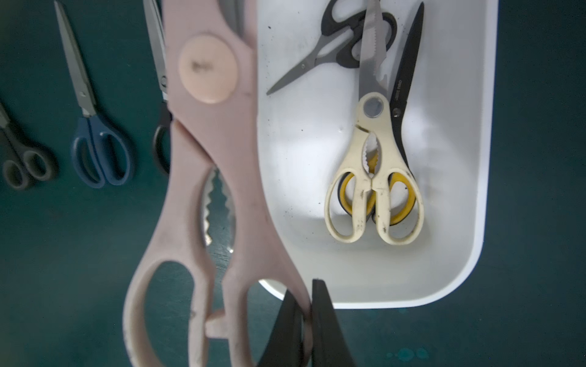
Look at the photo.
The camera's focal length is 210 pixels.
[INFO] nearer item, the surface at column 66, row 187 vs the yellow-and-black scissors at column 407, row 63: The yellow-and-black scissors at column 407, row 63
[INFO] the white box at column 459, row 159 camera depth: 14.7 cm
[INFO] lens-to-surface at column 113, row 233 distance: 24.7 cm
